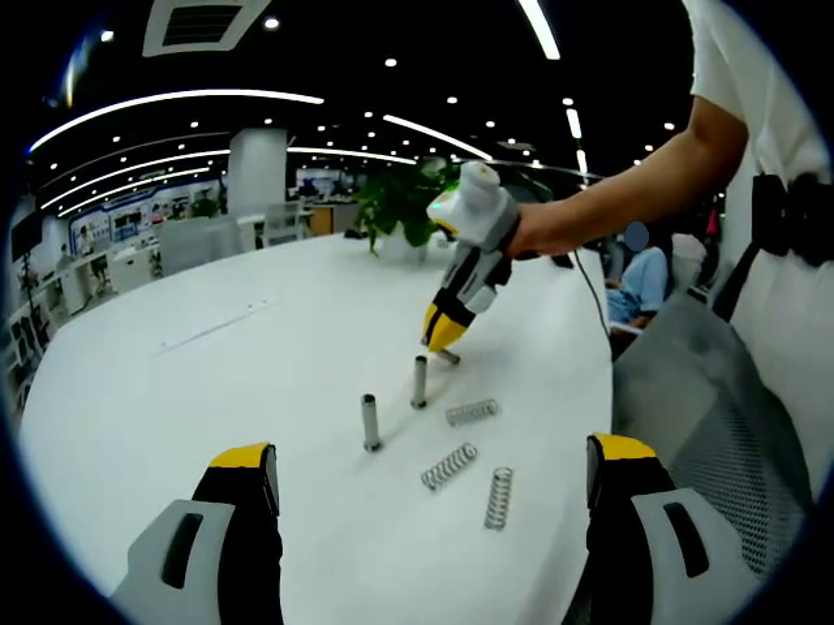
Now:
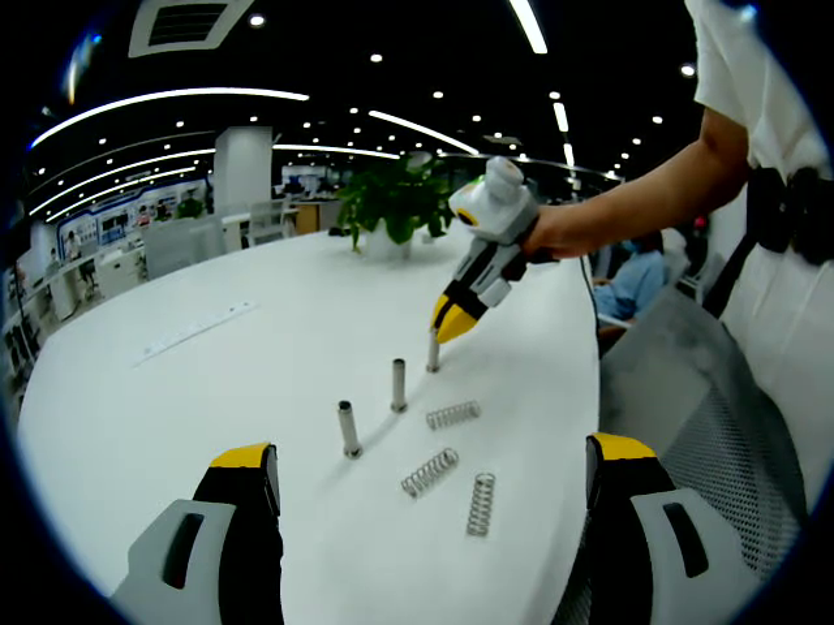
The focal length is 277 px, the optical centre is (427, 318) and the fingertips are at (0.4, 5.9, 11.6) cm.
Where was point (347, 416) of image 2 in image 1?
[370, 409]
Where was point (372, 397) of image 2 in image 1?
[391, 394]
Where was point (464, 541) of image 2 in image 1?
[482, 534]
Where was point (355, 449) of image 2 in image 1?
[374, 444]
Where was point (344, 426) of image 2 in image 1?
[367, 420]
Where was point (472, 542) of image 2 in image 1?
[490, 535]
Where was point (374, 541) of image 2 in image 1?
[393, 532]
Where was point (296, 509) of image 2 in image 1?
[312, 501]
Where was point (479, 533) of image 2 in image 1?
[497, 526]
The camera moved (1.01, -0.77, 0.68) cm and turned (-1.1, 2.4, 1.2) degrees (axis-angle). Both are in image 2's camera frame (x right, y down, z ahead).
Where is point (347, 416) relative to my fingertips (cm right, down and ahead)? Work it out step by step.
In image 1: (370, 409)
Lens distortion: too large to triangulate
Estimated depth ≈ 19.1 cm
Right of the camera ≈ -5.9 cm
Down from the camera ≈ 7.3 cm
From the fingertips = (right, down, depth) - fingertips = (-5.9, 7.3, 19.1) - (0.4, 5.9, 11.6) = (-6.3, 1.4, 7.5) cm
Between the fingers? no
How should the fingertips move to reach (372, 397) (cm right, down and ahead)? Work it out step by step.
In image 1: (391, 394)
Lens distortion: small
With the camera's turn undone = (391, 394) rotated by (1.1, -2.4, -1.2) degrees = (381, 390)
Shift in x = 381 - 372 = 9 px, too small to triangulate
Estimated depth ≈ 28.7 cm
Right of the camera ≈ -6.0 cm
Down from the camera ≈ 8.7 cm
From the fingertips = (right, down, depth) - fingertips = (-6.0, 8.7, 28.7) - (0.4, 5.9, 11.6) = (-6.4, 2.8, 17.1) cm
Between the fingers? no
